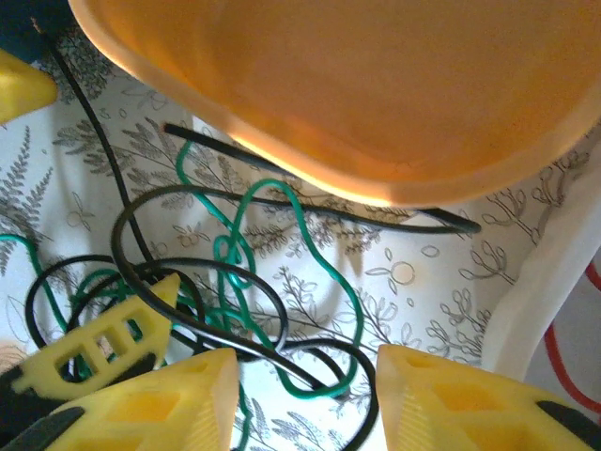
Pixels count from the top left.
<question>How far away along the pointing direction is the orange tub at (376, 85) from the gripper fingertips? Answer in a sentence.</question>
<answer>It's 4 inches.</answer>
<question>How far do I need to slide sideways to line up with the orange tub at (376, 85)? Reply in plain English.</question>
<answer>1 inch right to line up with the orange tub at (376, 85).</answer>
